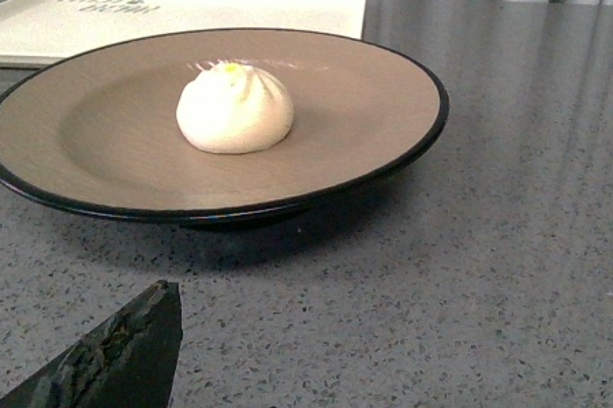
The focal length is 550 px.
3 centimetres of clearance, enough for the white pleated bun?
No.

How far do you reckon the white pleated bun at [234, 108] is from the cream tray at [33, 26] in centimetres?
Approx. 41.5 centimetres.

